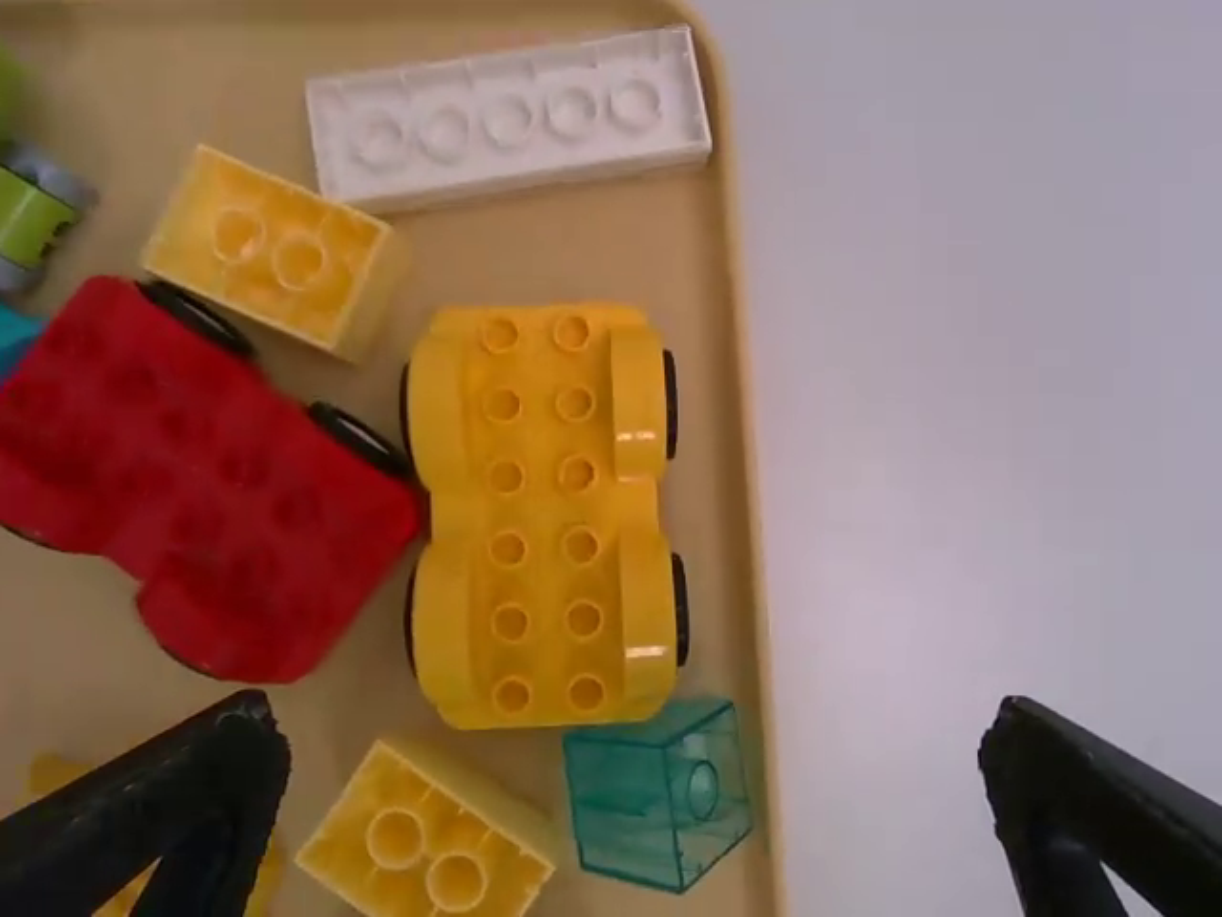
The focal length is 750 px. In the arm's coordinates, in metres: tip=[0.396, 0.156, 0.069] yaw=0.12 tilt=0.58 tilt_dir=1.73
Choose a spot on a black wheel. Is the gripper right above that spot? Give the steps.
Black wheel: pixel (163, 295)
Going straight down, the gripper lands at: (636, 665)
Error right in the image ~ -0.107 m
Error up in the image ~ 0.081 m
Image right, in the arm's axes = (cos(yaw), sin(yaw)) = (cos(0.12), sin(0.12)) = (0.993, 0.120)
Image up, in the arm's axes = (-sin(yaw), cos(yaw)) = (-0.120, 0.993)
Move = error right * image right + error up * image up = -0.107 * (0.993, 0.120) + 0.081 * (-0.120, 0.993) = (-0.116, 0.068) m
Target = tip + move = (0.396, 0.156) + (-0.116, 0.068) = (0.280, 0.224) m
Distance to move = sqrt((-0.116)**2 + 0.068**2) = 0.134 m
Lined up (within 0.02 m)? 0.134 >= 0.02, so no
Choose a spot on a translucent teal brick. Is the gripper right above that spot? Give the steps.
Translucent teal brick: pixel (659, 803)
Going straight down, the gripper lands at: (636, 665)
Error right in the image ~ 0.004 m
Error up in the image ~ -0.032 m
Image right, in the arm's axes = (cos(yaw), sin(yaw)) = (cos(0.12), sin(0.12)) = (0.993, 0.120)
Image up, in the arm's axes = (-sin(yaw), cos(yaw)) = (-0.120, 0.993)
Move = error right * image right + error up * image up = 0.004 * (0.993, 0.120) + (-0.032) * (-0.120, 0.993) = (0.008, -0.031) m
Target = tip + move = (0.396, 0.156) + (0.008, -0.031) = (0.404, 0.125) m
Distance to move = sqrt(0.008**2 + (-0.031)**2) = 0.032 m
Lined up (within 0.02 m)? 0.032 >= 0.02, so no
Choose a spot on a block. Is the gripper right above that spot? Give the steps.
Block: pixel (417, 134)
Going straight down, the gripper lands at: (636, 665)
Error right in the image ~ -0.054 m
Error up in the image ~ 0.127 m
Image right, in the arm's axes = (cos(yaw), sin(yaw)) = (cos(0.12), sin(0.12)) = (0.993, 0.120)
Image up, in the arm's axes = (-sin(yaw), cos(yaw)) = (-0.120, 0.993)
Move = error right * image right + error up * image up = -0.054 * (0.993, 0.120) + 0.127 * (-0.120, 0.993) = (-0.069, 0.120) m
Target = tip + move = (0.396, 0.156) + (-0.069, 0.120) = (0.327, 0.276) m
Distance to move = sqrt((-0.069)**2 + 0.120**2) = 0.138 m
Lined up (within 0.02 m)? 0.138 >= 0.02, so no
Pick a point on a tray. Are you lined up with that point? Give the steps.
Tray: pixel (138, 81)
Going straight down, the gripper lands at: (636, 665)
Error right in the image ~ -0.130 m
Error up in the image ~ 0.147 m
Image right, in the arm's axes = (cos(yaw), sin(yaw)) = (cos(0.12), sin(0.12)) = (0.993, 0.120)
Image up, in the arm's axes = (-sin(yaw), cos(yaw)) = (-0.120, 0.993)
Move = error right * image right + error up * image up = -0.130 * (0.993, 0.120) + 0.147 * (-0.120, 0.993) = (-0.147, 0.130) m
Target = tip + move = (0.396, 0.156) + (-0.147, 0.130) = (0.249, 0.286) m
Distance to move = sqrt((-0.147)**2 + 0.130**2) = 0.196 m
Lined up (within 0.02 m)? 0.196 >= 0.02, so no
